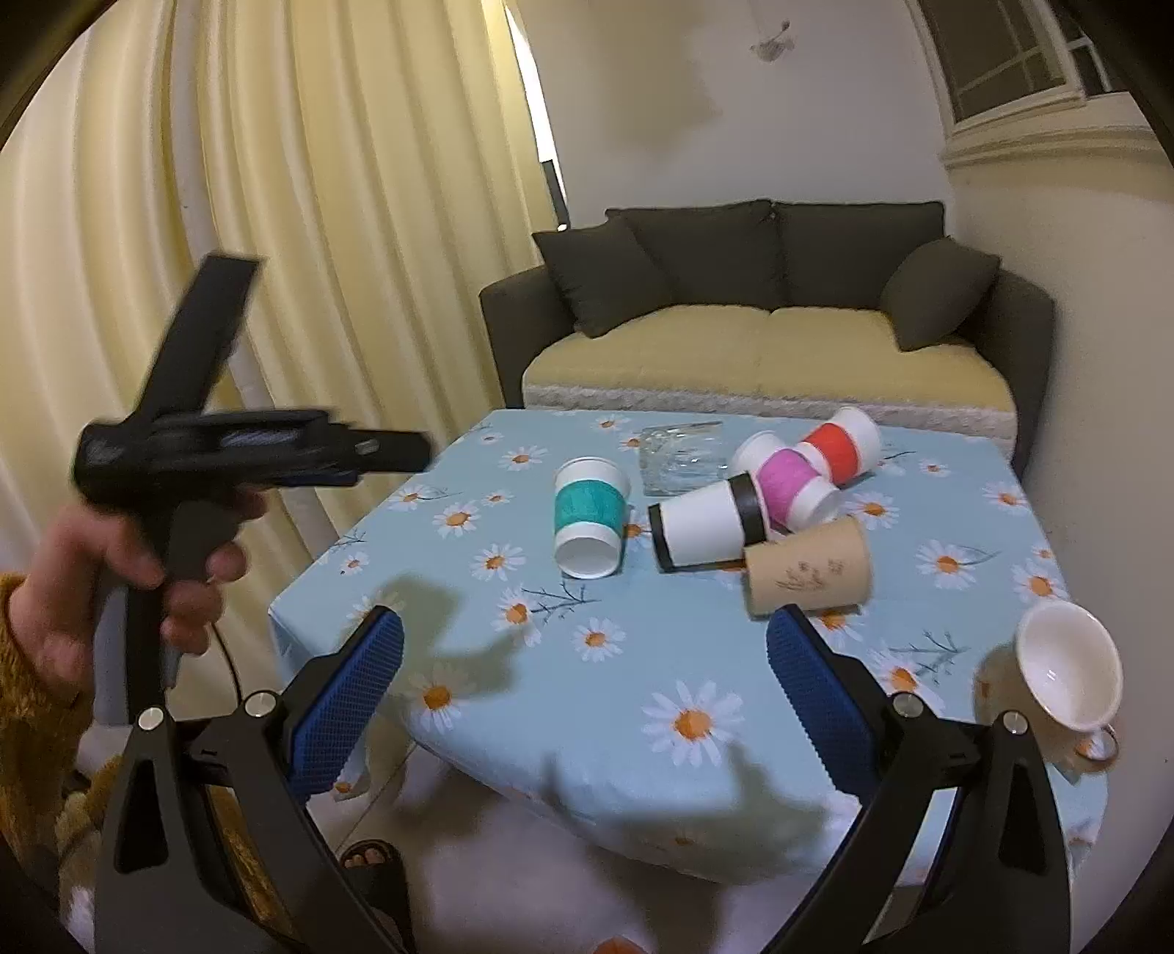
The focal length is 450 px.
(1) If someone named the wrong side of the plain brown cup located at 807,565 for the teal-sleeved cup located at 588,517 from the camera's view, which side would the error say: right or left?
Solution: Right
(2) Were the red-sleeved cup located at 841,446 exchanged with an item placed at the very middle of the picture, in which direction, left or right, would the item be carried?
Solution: Right
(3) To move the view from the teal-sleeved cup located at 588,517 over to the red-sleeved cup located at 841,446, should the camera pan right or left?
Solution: Right
